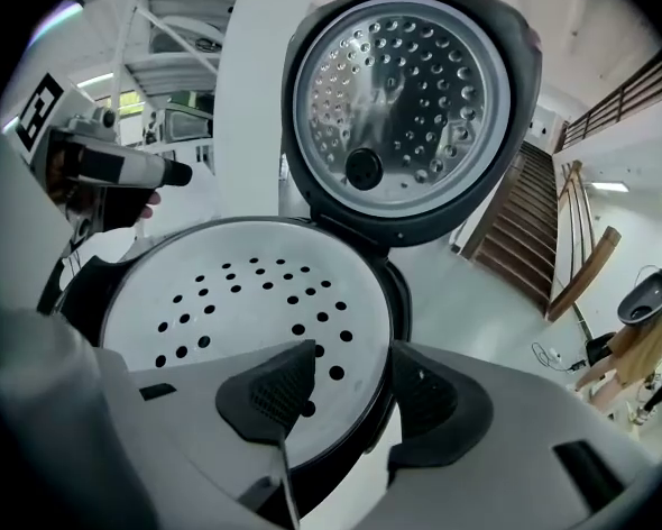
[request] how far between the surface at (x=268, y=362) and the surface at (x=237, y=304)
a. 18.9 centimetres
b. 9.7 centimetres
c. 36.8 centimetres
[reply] b
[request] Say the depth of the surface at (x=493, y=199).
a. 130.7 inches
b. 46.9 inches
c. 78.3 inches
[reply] b
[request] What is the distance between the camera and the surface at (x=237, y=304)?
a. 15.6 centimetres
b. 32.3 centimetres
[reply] a
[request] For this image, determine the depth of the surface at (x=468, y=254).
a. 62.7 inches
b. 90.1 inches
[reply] a
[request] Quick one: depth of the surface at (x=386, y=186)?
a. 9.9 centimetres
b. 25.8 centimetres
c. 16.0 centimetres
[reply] c
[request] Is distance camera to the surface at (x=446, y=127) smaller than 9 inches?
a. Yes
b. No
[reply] a
